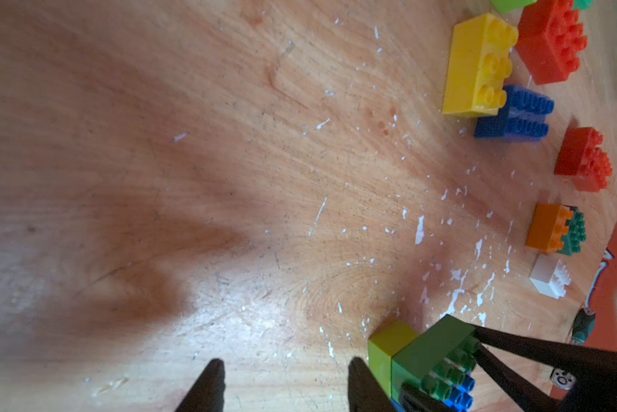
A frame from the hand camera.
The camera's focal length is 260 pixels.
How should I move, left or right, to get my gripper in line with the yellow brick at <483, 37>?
right
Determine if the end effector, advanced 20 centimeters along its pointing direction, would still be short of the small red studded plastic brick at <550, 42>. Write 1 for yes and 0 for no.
0
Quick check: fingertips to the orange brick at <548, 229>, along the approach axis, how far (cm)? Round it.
19
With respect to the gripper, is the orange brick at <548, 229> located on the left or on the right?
right
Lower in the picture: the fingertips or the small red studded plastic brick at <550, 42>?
the fingertips
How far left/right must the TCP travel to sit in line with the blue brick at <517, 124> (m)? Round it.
right: 0.16
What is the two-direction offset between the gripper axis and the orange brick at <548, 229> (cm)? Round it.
right: 28 / down: 4
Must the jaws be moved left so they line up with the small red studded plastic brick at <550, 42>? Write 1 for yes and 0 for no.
0
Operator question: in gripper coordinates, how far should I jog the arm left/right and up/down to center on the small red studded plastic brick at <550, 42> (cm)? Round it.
right: 19 / up: 11
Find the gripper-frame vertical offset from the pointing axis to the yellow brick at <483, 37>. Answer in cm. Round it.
up: 11
